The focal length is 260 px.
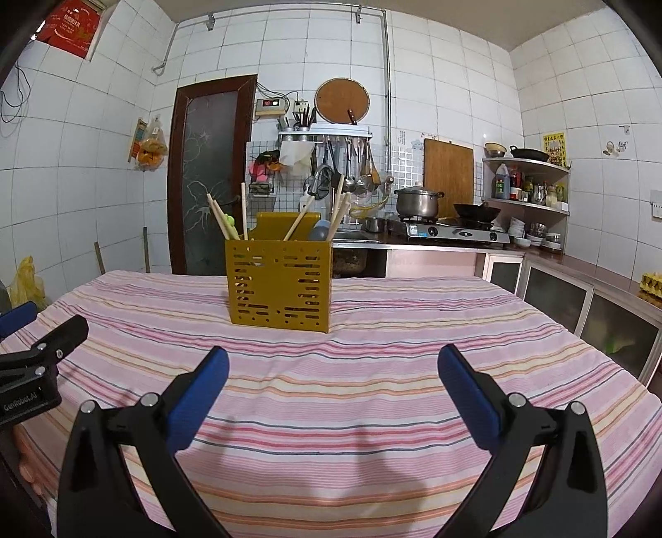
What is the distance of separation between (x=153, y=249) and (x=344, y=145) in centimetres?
159.8

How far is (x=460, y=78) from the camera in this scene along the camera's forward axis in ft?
4.680

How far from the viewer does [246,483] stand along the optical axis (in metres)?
0.124

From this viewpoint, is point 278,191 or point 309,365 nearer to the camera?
point 309,365

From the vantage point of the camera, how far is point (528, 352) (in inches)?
10.19

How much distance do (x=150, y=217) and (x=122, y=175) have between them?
1.410ft

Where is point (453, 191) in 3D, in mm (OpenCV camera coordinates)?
(886, -585, 1645)

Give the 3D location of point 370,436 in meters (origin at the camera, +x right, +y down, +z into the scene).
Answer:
(0.032, 0.135, 0.176)

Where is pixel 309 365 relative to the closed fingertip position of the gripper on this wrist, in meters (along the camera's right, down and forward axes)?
(-0.026, 0.068, 0.142)

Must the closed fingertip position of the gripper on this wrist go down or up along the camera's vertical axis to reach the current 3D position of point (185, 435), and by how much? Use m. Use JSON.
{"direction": "down", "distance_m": 0.017}

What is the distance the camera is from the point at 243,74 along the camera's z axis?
1.337 meters

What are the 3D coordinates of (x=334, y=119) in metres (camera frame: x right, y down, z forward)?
(0.013, -1.010, 1.473)

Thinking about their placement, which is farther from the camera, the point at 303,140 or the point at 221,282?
the point at 303,140

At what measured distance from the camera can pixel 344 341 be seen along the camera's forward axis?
1.060ft

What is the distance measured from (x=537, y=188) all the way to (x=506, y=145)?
54.4cm

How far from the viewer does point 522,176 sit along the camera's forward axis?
148.8 cm

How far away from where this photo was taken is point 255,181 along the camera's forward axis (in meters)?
1.464

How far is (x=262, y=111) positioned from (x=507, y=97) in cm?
209.4

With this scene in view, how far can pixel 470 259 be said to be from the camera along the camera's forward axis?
1.271 meters

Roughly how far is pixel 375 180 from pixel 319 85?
80.3cm

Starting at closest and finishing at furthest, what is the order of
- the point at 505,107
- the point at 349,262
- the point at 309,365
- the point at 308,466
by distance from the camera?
the point at 308,466, the point at 309,365, the point at 349,262, the point at 505,107

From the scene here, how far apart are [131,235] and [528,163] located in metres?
2.920

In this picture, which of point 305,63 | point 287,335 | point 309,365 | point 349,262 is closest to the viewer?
point 309,365

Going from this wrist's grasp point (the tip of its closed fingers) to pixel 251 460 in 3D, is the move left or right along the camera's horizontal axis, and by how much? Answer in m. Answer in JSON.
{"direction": "left", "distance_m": 0.061}

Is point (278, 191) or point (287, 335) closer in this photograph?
point (287, 335)

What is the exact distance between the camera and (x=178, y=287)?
48.2 centimetres

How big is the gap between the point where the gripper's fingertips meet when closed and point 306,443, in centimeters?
10.9
